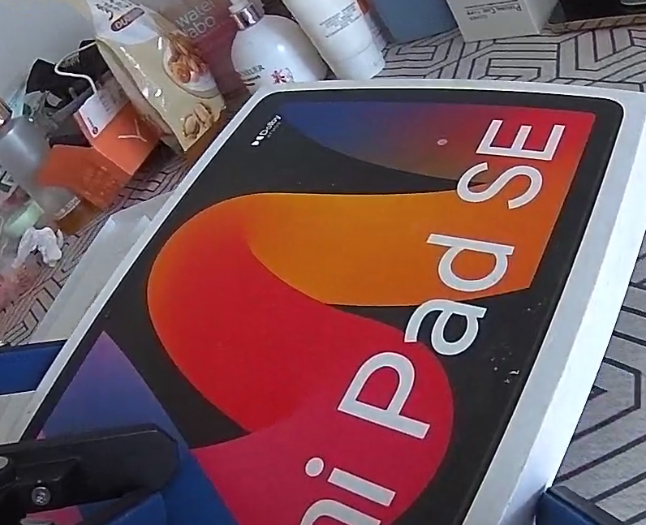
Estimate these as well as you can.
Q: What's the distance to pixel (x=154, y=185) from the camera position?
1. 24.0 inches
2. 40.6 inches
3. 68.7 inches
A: 1
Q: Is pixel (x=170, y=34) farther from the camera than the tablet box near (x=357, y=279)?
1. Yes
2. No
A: 1
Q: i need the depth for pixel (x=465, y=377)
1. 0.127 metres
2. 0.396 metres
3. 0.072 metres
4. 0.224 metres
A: 1
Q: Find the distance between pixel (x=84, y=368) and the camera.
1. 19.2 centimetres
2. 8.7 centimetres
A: 1
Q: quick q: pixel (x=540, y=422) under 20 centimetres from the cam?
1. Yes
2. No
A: 1
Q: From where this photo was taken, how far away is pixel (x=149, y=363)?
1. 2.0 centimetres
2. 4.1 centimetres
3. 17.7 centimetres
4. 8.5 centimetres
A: 3
